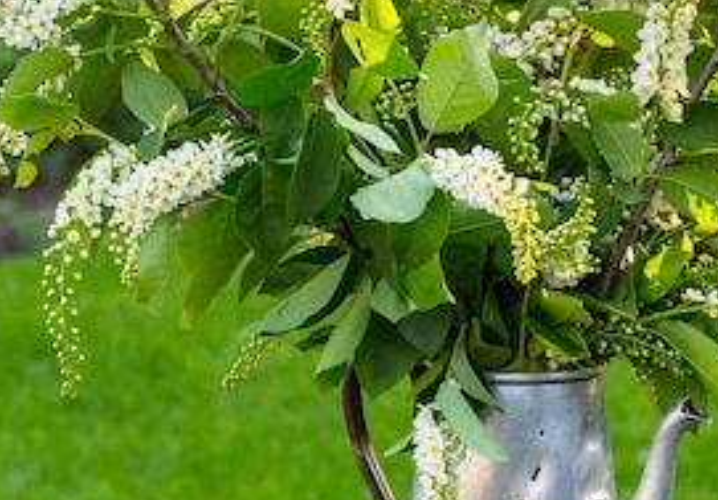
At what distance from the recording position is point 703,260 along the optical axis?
13.3 ft

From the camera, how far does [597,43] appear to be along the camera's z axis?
407 cm

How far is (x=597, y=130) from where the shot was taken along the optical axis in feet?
12.8

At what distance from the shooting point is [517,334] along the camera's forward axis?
3.97m

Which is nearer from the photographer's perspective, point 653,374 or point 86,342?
point 653,374

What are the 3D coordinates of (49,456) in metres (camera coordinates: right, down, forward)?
(-0.55, 0.37, 8.85)

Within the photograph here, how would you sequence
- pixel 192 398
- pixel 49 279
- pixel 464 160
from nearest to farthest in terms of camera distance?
pixel 464 160, pixel 49 279, pixel 192 398

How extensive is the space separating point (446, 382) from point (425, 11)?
399 millimetres

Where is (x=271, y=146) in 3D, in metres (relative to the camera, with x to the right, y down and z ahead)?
(-0.06, -0.08, 3.68)

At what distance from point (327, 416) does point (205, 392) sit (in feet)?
1.17

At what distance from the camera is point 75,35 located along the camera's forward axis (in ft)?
12.9

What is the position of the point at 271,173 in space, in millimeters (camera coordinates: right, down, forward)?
(-65, -57, 3701)

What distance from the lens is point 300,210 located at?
364 cm

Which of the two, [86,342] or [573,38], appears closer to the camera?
[573,38]

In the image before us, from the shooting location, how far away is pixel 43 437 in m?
8.99

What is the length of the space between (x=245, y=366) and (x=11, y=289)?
633 centimetres

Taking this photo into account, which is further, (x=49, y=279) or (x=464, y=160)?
(x=49, y=279)

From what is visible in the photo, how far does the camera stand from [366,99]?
148 inches

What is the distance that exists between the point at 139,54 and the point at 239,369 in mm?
333

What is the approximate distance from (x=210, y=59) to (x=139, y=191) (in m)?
0.31

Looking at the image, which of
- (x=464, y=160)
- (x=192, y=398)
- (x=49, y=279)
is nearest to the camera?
(x=464, y=160)

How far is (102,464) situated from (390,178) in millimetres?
5233

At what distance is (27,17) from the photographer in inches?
151
